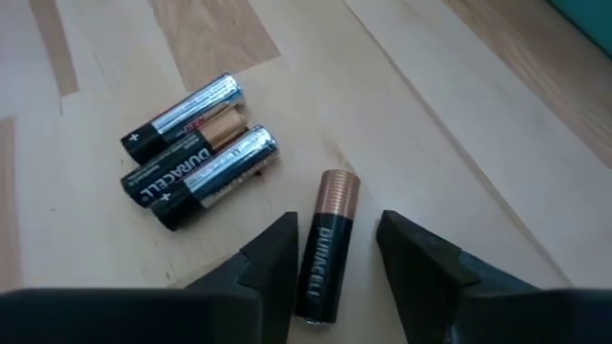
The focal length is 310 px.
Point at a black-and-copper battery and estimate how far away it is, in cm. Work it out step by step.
Location: (323, 262)
Edges: (312, 323), (340, 170)
Apparent size = sqrt((340 - 312)^2 + (323 - 170)^2) = 156 px
Physical size: about 5.0 cm
Depth = focal length * physical size / apparent size = 310 * 5.0 / 156 = 9.9 cm
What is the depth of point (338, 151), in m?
0.123
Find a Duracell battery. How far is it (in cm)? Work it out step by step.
Location: (217, 96)
Edges: (128, 152), (238, 85)
Apparent size = sqrt((238 - 128)^2 + (152 - 85)^2) = 129 px
Physical size: about 4.7 cm
Depth = focal length * physical size / apparent size = 310 * 4.7 / 129 = 11.3 cm
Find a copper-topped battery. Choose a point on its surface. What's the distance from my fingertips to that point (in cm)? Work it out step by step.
Where the fingertips would meet: at (339, 226), depth: about 10.9 cm
Copper-topped battery: at (338, 186), depth: about 10.7 cm
Ahead = object depth - fingertip depth = 10.7 - 10.9 = -0.2 cm
Right of the fingertips: about 0.0 cm
Down from the fingertips: about -1.4 cm
Straight-line distance = sqrt(ahead^2 + right^2 + down^2) = sqrt((-0.2)^2 + 0.0^2 + (-1.4)^2) = 1.4 cm
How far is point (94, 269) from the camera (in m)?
0.107
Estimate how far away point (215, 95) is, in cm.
11.9
